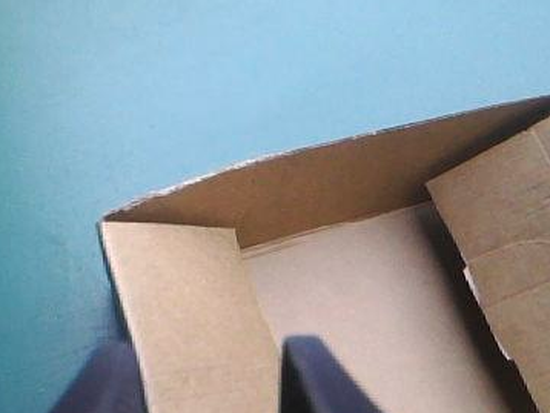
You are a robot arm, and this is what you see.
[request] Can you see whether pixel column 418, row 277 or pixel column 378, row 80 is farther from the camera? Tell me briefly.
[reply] Farther: pixel column 378, row 80
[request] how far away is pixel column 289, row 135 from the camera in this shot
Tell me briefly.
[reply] Estimated at 527 millimeters.
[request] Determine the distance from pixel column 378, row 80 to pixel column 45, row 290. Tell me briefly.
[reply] About 275 millimeters, straight-line.
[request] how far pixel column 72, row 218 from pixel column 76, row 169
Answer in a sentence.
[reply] It comes to 36 millimeters.
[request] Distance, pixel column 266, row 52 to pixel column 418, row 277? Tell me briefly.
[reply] approx 196 millimeters
